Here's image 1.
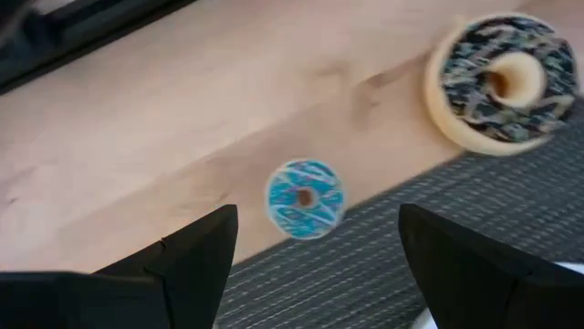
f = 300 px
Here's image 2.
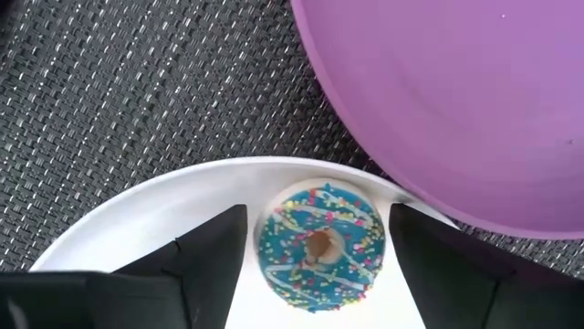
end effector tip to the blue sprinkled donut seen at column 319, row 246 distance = 1.1 centimetres.
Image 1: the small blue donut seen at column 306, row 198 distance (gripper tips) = 6.6 centimetres.
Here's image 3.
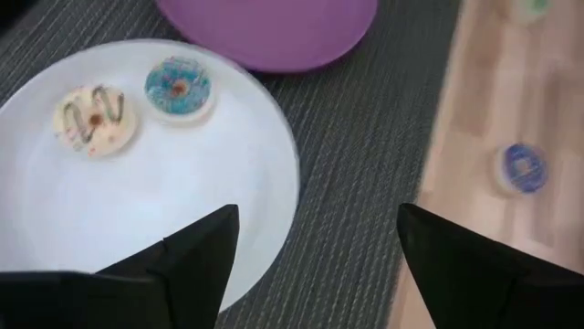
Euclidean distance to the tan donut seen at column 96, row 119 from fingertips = 17.4 centimetres.
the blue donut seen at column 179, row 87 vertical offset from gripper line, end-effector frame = Up: 3.7 centimetres.
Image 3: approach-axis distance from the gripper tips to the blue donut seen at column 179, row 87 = 12.3 centimetres.
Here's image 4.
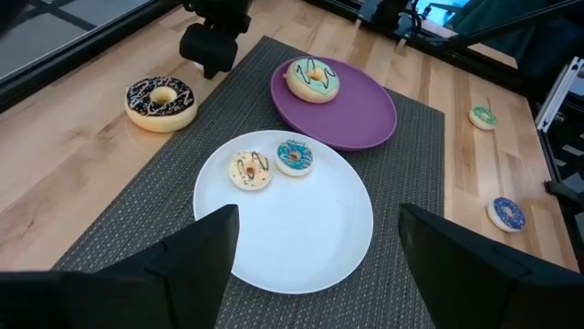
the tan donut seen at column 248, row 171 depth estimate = 33.2 centimetres.
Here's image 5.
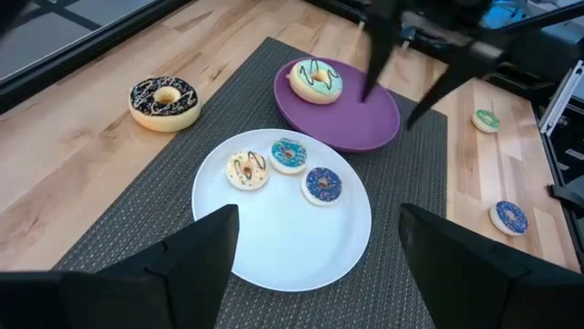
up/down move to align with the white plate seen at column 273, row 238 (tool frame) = Down: 12.0 centimetres.
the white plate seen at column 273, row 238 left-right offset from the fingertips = Left: 3.3 centimetres.
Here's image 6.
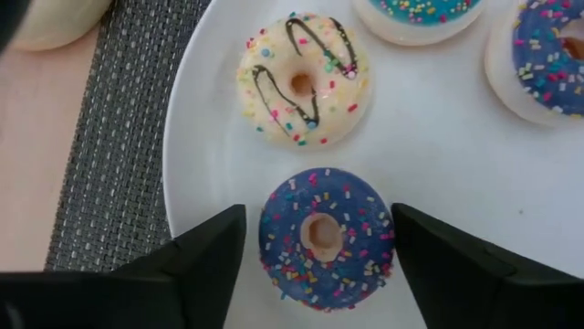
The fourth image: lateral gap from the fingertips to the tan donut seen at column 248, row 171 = Left: 6.2 centimetres.
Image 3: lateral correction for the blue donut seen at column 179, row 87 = Left.
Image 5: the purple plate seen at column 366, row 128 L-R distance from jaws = Right: 9.8 centimetres.
